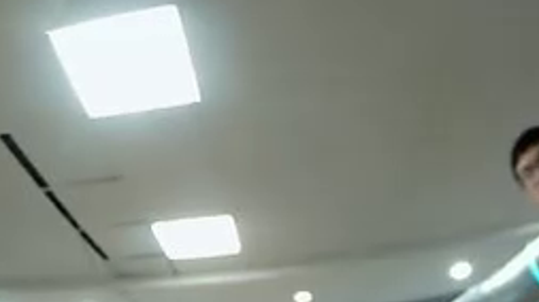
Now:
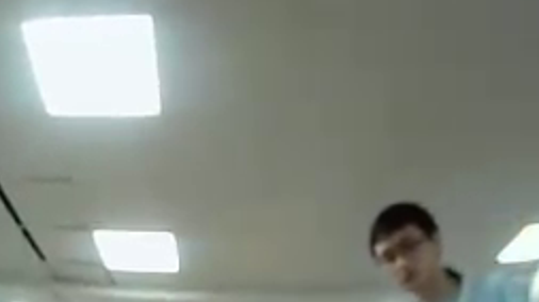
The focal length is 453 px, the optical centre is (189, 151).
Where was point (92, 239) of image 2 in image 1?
[151, 232]
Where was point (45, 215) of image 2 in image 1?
[101, 216]
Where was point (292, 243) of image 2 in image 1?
[349, 209]
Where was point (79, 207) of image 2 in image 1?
[134, 202]
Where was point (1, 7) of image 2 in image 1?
[21, 21]
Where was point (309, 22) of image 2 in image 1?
out of view
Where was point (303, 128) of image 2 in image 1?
[343, 93]
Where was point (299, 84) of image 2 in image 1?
[331, 50]
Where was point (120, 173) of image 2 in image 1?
[169, 164]
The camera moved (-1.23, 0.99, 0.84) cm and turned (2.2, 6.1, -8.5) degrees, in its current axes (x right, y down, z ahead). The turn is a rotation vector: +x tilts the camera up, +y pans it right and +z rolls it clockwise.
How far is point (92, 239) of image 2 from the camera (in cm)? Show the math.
In image 1: (151, 232)
Lens distortion: small
With the camera's turn undone = (151, 232) rotated by (-2.2, -6.1, 8.5) degrees = (88, 241)
Parallax in x = 88 − 92 = -4 px, too small to triangulate
Depth by eye ≈ 333.9 cm
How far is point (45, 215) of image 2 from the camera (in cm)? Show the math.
In image 1: (101, 216)
Lens distortion: too large to triangulate
Depth by eye ≈ 311.2 cm
